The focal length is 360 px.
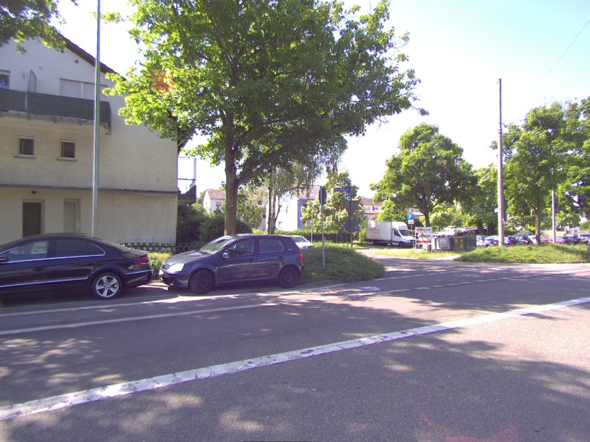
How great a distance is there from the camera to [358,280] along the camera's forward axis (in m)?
11.7

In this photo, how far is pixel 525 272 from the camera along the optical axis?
13.5 metres

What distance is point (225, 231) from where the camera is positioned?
42.4 ft

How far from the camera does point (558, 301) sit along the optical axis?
297 inches

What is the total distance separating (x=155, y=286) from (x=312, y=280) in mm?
4602

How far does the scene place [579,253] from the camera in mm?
22197

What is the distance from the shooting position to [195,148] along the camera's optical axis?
15249mm

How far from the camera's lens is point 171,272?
9006 mm

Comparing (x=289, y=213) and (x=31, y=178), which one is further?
(x=289, y=213)

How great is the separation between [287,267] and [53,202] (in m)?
12.1

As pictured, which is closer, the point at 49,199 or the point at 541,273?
the point at 541,273

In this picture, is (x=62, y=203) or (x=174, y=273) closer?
(x=174, y=273)

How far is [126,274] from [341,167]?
41.0 m

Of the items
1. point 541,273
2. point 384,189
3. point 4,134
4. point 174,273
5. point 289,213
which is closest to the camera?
point 174,273

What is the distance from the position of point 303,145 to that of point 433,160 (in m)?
17.7

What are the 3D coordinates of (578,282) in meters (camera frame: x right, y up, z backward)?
(8.06, -1.69, -10.65)

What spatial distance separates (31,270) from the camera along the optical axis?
7.34 meters

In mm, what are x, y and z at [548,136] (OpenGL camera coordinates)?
(16988, 5410, -25062)

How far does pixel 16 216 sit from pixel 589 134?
36839 millimetres

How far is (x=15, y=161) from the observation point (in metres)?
15.4

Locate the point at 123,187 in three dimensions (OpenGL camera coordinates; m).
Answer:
(-7.78, 1.46, -16.15)

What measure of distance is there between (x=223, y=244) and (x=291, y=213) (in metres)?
51.0

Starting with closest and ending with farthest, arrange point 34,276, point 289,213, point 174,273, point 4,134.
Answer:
point 34,276, point 174,273, point 4,134, point 289,213
